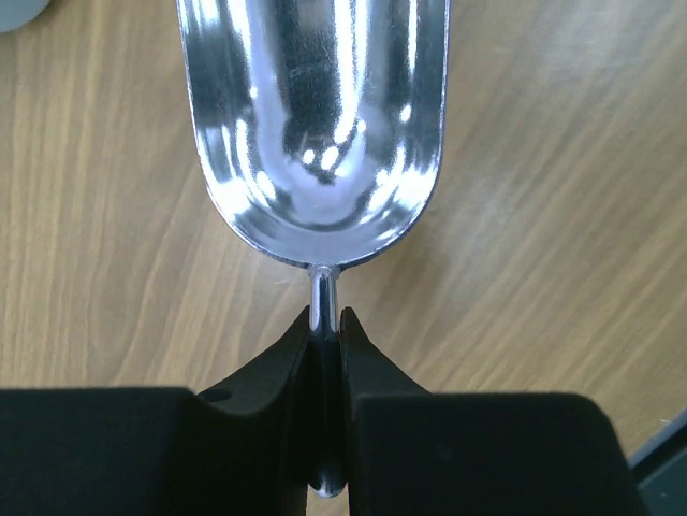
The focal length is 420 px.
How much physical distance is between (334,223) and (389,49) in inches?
1.69

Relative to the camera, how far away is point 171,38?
0.494ft

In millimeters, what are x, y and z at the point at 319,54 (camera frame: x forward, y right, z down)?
(97, -6, -48)

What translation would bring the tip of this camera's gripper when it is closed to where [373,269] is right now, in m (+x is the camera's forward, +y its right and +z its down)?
(0.025, 0.017, -0.016)

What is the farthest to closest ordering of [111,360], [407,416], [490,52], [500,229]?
[111,360] > [500,229] > [490,52] > [407,416]

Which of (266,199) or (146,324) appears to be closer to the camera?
(266,199)

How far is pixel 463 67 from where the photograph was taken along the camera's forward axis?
0.14 meters

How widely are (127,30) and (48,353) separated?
168mm

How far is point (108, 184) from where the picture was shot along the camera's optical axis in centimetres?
17.7

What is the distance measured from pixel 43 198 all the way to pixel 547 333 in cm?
22.6

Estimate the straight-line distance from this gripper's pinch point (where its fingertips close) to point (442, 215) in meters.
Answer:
0.06

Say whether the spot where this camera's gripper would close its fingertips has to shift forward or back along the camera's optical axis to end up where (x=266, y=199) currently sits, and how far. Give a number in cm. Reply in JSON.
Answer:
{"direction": "back", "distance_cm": 4.4}

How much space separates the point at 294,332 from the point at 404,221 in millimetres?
43

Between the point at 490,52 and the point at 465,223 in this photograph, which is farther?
the point at 465,223

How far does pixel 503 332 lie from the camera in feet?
0.58

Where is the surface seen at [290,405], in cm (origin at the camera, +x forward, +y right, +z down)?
(7.1, -0.9, 2.4)

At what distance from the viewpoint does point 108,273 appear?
0.20 meters

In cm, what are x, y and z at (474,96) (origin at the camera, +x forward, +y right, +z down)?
(14.4, 4.4, -5.7)

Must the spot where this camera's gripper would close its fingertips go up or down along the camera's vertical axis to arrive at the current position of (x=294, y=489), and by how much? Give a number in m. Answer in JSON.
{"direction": "down", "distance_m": 0.022}

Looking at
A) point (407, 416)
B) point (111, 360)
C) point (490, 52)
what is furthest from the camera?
point (111, 360)

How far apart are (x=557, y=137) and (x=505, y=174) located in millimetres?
21

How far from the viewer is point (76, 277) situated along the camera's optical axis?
19.9 centimetres

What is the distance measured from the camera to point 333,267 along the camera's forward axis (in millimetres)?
110

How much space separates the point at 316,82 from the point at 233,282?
0.11 meters

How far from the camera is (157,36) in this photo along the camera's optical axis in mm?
151

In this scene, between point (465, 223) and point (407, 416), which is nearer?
point (407, 416)

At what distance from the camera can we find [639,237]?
0.504ft
